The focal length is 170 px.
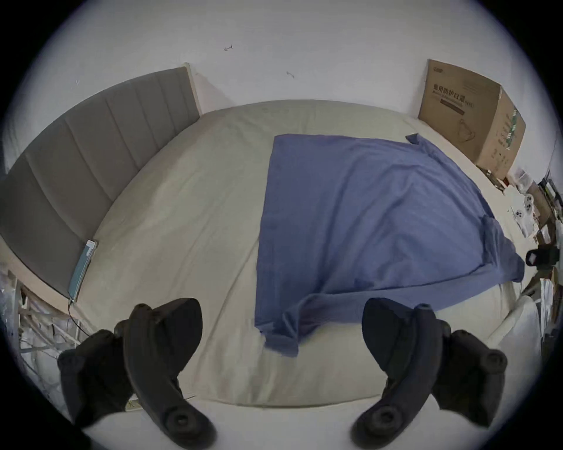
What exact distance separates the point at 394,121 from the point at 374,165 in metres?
0.56

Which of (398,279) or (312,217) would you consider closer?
(398,279)

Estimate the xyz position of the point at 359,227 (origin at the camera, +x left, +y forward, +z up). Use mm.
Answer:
(-112, 225, -3)

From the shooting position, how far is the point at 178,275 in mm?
194

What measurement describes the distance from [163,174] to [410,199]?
0.59 meters

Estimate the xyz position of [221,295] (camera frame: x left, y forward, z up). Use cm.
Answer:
(7.1, 17.7, -8.2)

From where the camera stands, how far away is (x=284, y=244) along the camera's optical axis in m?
0.22

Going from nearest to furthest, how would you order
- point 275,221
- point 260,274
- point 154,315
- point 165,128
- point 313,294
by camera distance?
point 154,315 → point 313,294 → point 260,274 → point 275,221 → point 165,128

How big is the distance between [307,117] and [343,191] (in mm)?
447

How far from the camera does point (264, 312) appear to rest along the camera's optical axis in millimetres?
163

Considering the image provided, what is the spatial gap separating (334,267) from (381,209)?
137 mm

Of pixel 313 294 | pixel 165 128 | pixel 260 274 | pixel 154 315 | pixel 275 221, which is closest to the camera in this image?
pixel 154 315

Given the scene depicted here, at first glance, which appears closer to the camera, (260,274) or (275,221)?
(260,274)

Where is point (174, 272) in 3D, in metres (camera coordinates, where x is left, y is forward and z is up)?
(0.151, 0.198, -0.066)

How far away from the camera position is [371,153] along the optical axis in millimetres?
357

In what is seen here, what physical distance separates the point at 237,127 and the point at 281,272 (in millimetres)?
556

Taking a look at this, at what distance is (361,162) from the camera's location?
0.33 meters

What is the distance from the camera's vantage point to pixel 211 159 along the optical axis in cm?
38.4

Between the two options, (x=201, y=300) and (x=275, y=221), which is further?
(x=275, y=221)

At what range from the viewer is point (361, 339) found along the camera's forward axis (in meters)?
0.14

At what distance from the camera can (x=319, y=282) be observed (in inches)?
7.09

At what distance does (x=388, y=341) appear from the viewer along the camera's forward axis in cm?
5.7

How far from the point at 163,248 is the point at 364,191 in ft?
1.16
